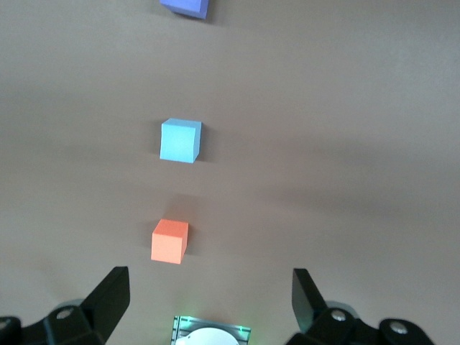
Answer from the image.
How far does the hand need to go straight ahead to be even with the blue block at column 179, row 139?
31.7 centimeters.

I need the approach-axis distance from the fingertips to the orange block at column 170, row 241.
37.2 centimeters.

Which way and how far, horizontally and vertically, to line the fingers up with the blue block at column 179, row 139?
7.5 centimeters to the left, then 8.1 centimeters up.

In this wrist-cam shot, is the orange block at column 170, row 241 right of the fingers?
No.

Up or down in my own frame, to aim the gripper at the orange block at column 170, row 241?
Down.

